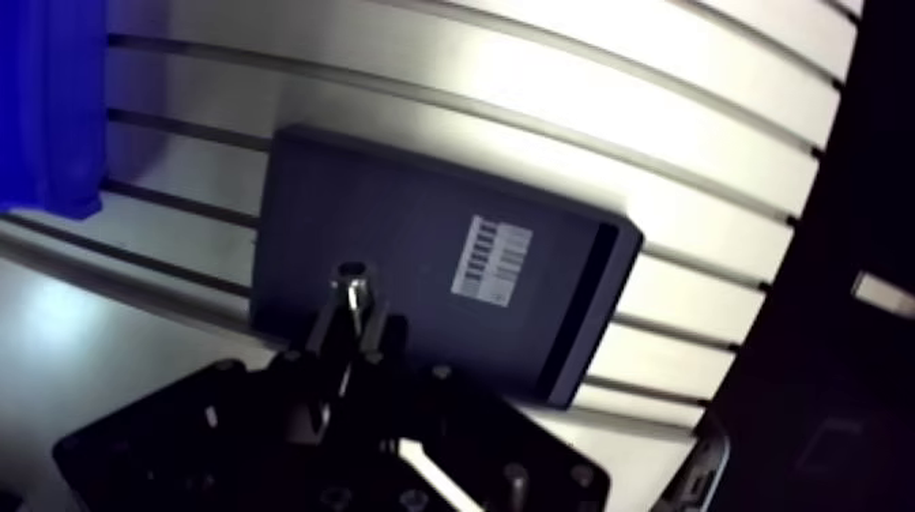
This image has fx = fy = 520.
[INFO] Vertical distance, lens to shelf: 29.4 centimeters.
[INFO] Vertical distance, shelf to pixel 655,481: 1.7 centimeters.
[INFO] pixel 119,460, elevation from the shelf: 22.7 centimeters.
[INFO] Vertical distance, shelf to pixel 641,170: 0.0 centimeters.
